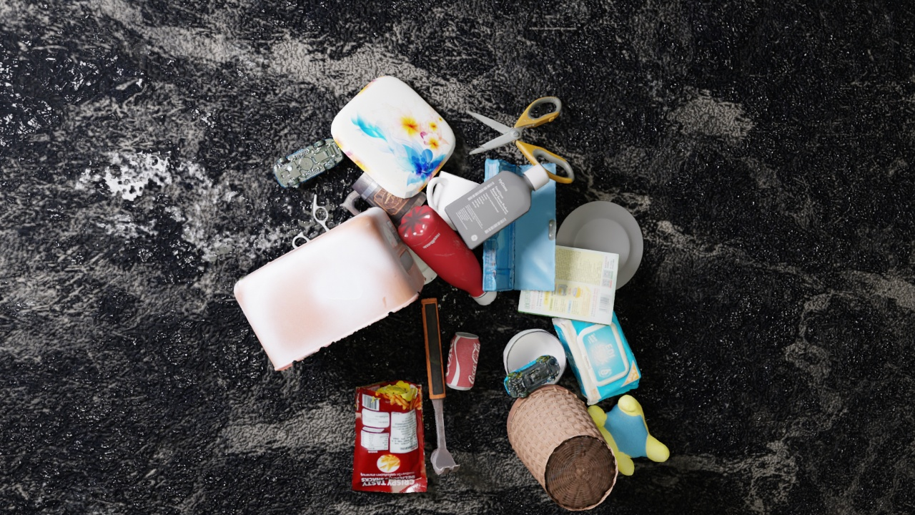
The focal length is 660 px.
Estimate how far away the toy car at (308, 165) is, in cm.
111.7
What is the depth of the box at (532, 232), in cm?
114.3
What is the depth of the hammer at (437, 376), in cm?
117.0
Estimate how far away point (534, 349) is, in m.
1.182
